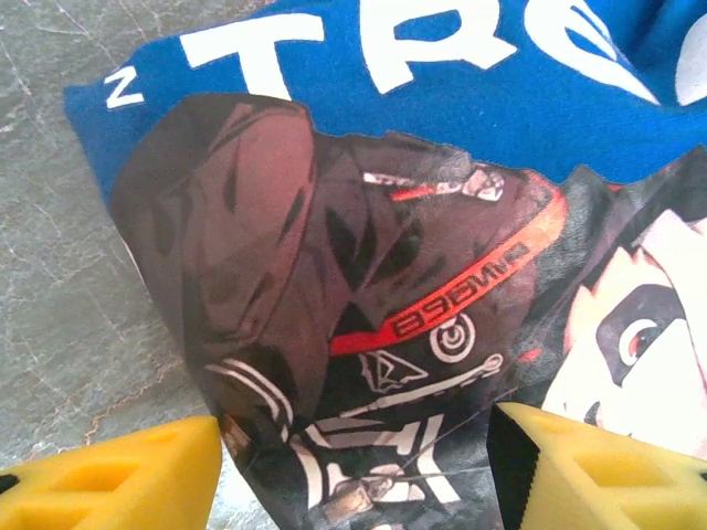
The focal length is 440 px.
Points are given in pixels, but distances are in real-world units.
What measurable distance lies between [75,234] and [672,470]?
0.407 ft

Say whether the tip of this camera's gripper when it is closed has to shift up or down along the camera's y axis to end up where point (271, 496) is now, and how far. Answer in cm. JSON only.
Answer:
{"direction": "down", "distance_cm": 1.9}

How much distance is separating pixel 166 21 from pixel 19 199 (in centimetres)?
5.3

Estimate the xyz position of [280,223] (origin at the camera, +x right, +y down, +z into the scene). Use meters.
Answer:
(-0.012, -0.007, 0.076)

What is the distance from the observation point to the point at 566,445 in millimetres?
71

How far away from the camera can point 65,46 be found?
3.78 inches

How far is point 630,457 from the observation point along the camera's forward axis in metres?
0.069

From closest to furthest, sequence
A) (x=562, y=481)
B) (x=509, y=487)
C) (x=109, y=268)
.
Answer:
(x=562, y=481), (x=509, y=487), (x=109, y=268)

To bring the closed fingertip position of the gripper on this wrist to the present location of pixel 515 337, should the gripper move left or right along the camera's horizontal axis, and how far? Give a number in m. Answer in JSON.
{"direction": "right", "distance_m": 0.034}

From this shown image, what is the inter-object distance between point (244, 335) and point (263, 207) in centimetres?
2.4

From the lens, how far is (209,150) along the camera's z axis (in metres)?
0.076

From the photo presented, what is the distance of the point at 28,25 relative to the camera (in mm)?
94

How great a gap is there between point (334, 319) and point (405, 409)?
0.028 meters

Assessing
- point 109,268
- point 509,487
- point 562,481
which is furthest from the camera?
point 109,268

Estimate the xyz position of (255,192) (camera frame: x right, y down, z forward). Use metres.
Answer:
(-0.016, -0.013, 0.076)

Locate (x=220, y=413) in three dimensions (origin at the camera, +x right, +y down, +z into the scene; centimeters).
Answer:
(-2.8, 3.2, 9.3)

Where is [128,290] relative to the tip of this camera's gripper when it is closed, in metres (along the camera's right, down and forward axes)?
(-0.055, -0.029, 0.012)

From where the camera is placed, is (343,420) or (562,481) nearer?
(562,481)

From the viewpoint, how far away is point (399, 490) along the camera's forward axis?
0.099 metres

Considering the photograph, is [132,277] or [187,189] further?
[132,277]

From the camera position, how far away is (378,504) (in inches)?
3.91

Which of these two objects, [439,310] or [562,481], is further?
[439,310]

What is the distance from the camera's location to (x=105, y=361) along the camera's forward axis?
10.7 centimetres

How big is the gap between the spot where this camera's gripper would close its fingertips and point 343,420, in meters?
0.009

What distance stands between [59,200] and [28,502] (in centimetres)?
6.7

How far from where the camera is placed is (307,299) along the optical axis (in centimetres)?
7.9
